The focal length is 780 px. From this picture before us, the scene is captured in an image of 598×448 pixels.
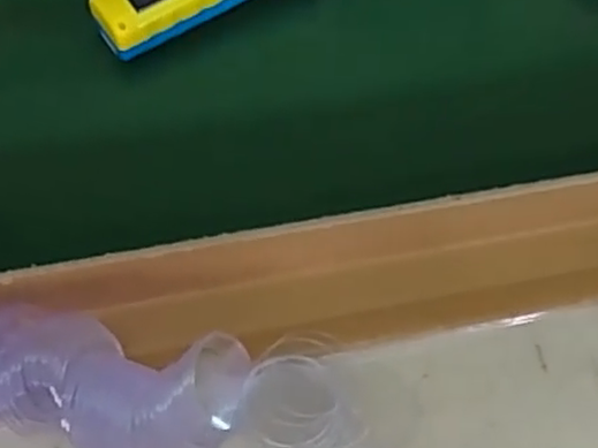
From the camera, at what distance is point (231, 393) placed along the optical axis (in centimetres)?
36.0

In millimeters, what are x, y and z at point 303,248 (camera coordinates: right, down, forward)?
(1, 12, 370)

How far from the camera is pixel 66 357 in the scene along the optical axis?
1.065 ft

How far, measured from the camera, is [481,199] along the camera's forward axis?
0.38 metres

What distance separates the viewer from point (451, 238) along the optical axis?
0.39 metres

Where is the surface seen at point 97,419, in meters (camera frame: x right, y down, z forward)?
(-0.086, 0.083, 0.320)

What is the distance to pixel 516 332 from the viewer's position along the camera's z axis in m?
0.40

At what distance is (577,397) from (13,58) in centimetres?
47.8

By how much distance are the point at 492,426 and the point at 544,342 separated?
5.3 centimetres

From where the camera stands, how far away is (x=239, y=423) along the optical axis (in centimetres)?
35.7

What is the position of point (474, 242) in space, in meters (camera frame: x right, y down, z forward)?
(0.085, 0.010, 0.391)

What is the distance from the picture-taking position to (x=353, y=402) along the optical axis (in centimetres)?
36.4

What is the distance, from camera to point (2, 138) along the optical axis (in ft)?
2.07

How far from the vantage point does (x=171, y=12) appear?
1.559ft

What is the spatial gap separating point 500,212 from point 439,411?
0.331 ft
